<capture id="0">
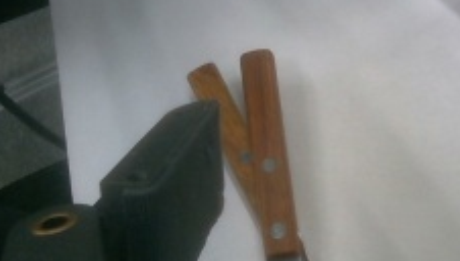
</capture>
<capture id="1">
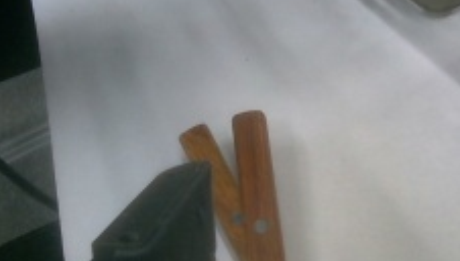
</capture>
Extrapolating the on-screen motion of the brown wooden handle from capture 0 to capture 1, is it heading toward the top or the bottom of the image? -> the bottom
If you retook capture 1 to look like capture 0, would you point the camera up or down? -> down
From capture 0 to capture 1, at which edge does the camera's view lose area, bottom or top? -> bottom
